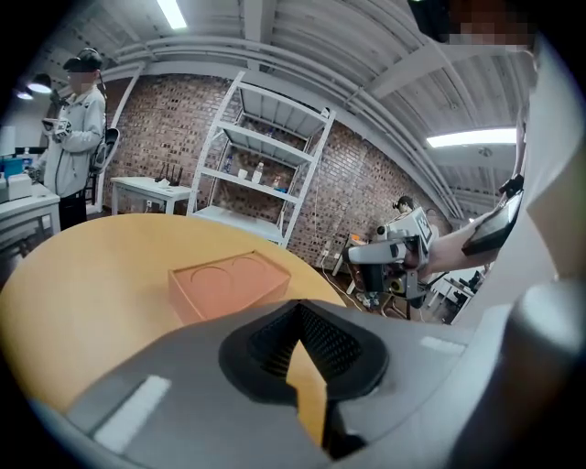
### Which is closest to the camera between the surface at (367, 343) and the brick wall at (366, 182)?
Should be the surface at (367, 343).

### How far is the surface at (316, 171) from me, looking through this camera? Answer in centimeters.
Somewhere near 196.8 cm.

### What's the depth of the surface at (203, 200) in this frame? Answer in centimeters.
171.3 cm.

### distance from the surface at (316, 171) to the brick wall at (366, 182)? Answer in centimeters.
My estimate is 96.4 cm.

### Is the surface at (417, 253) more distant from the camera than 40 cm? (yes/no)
no

